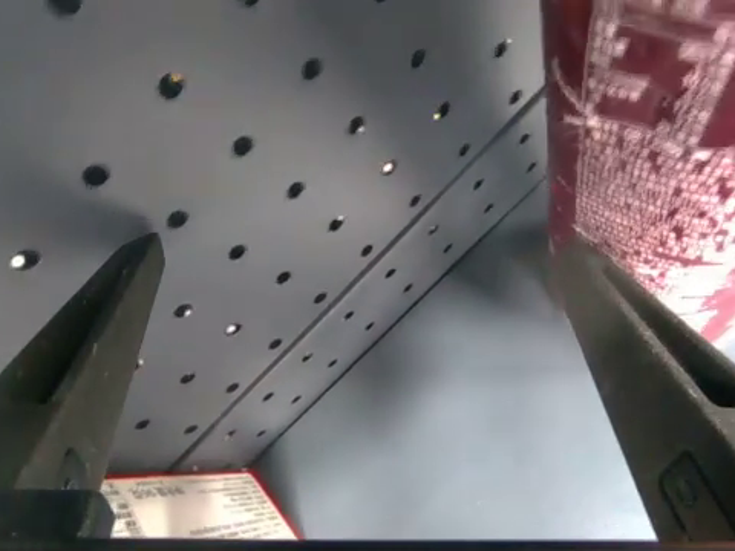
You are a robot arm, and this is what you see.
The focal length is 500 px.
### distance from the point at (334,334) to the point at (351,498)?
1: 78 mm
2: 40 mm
1

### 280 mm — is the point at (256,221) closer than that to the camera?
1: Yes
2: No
1

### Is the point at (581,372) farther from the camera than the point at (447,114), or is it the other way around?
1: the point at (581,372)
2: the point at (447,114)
1

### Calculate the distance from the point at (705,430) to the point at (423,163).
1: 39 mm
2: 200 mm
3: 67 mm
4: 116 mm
4

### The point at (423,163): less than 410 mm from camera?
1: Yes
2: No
1

